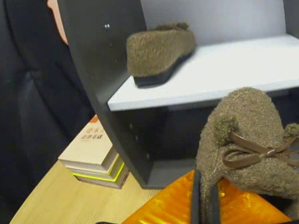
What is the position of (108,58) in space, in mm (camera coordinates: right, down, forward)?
(-66, -91, 323)

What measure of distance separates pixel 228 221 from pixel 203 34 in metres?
0.464

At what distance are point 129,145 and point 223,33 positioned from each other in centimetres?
34.4

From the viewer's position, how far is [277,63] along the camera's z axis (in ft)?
0.897

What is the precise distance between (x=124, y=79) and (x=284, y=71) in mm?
252

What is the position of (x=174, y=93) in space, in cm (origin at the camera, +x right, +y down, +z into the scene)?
(3.2, -2.8, 28.1)

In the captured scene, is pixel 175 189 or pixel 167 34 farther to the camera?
pixel 167 34

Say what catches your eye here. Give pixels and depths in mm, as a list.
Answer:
- wooden table (64, 213): 492 mm
- white shelf (250, 74): 268 mm
- dark shoe cabinet (91, 1): 275 mm

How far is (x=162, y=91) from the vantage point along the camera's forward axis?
292 mm

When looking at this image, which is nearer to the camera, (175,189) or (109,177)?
(175,189)

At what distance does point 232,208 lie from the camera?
0.313ft

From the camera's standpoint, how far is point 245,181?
11.1 centimetres

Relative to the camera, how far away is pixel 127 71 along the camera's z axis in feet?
1.229

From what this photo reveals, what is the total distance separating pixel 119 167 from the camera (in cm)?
54.6

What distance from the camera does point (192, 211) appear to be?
0.098 meters

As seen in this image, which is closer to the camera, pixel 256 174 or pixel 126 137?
pixel 256 174

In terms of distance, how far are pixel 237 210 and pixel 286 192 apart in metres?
0.040

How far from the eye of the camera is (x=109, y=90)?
320 millimetres
